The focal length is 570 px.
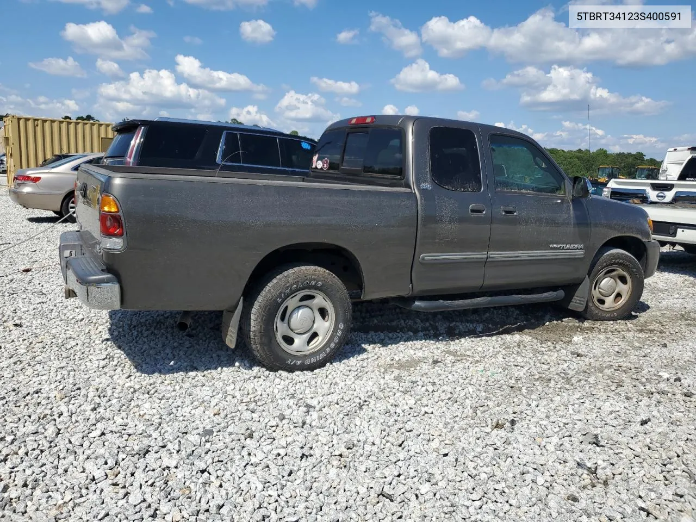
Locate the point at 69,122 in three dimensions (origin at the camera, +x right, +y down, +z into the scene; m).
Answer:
(-9.11, -4.52, 18.55)

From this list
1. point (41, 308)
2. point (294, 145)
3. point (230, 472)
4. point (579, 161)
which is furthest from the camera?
point (579, 161)

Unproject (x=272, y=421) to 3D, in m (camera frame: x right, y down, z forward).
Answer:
(-0.47, 1.01, 3.58)

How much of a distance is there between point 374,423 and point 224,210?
171 centimetres

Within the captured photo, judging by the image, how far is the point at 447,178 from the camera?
4812mm

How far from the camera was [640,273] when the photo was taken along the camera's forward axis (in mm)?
6148

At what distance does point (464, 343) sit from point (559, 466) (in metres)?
2.08

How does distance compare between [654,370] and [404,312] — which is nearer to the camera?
[654,370]

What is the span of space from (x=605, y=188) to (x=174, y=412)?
33.4 ft

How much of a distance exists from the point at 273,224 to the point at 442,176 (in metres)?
1.61

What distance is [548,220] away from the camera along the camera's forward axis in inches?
210

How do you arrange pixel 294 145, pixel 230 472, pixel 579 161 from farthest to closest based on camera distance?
1. pixel 579 161
2. pixel 294 145
3. pixel 230 472

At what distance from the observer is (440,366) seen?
4605mm

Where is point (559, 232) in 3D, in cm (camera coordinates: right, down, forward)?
(202, -27, 542)

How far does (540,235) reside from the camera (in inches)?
208

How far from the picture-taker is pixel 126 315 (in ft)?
17.8

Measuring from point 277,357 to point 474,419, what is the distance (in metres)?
1.47

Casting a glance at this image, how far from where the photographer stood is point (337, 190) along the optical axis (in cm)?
424

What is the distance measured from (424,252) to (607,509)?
2323 mm

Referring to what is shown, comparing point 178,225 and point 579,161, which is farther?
point 579,161

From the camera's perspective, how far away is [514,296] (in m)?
5.36

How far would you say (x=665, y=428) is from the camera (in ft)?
12.1

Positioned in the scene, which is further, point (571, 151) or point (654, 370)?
point (571, 151)
